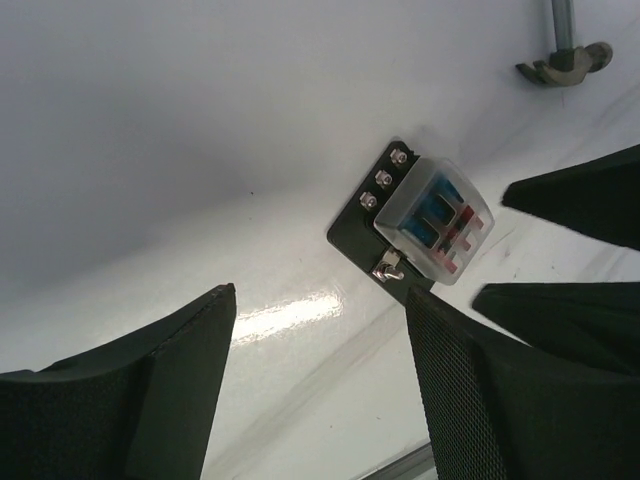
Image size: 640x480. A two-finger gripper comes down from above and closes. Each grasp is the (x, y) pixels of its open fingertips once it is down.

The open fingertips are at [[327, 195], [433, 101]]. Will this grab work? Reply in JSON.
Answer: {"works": false, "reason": "misses"}

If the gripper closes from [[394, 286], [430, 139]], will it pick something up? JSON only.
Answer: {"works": true}

